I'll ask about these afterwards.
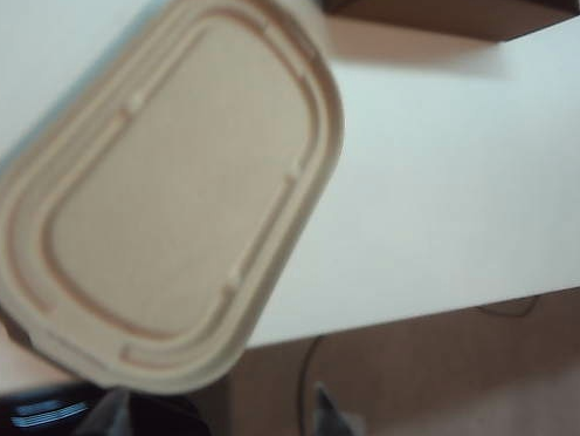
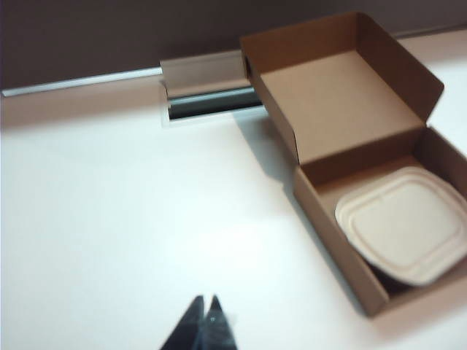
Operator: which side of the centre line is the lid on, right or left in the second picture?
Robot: Right
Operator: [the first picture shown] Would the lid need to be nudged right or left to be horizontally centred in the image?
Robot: Right
